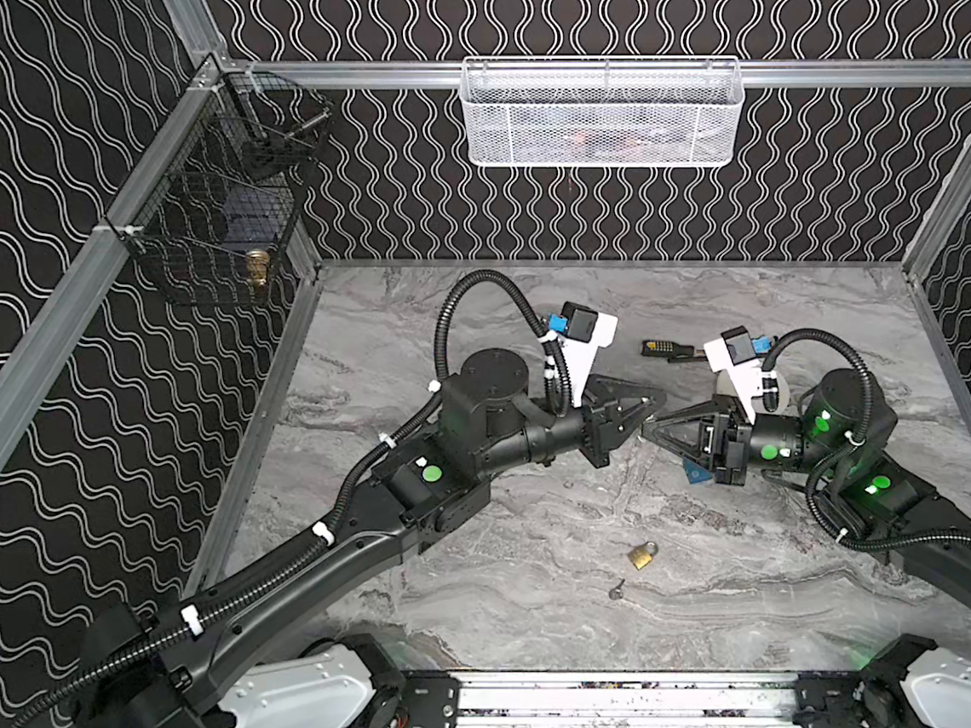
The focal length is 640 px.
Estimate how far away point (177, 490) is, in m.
0.873
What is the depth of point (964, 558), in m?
0.514
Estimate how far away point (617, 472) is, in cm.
95.6
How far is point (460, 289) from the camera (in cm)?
49.7
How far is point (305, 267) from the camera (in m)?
1.235
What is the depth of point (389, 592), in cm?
84.8
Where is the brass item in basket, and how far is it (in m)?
(258, 260), 0.820 m
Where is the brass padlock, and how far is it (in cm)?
(641, 556), 86.5 cm
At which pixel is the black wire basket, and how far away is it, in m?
(216, 210), 0.943 m
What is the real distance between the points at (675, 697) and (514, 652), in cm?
20.5
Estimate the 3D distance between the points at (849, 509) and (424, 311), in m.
0.804
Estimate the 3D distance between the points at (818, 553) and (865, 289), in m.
0.538
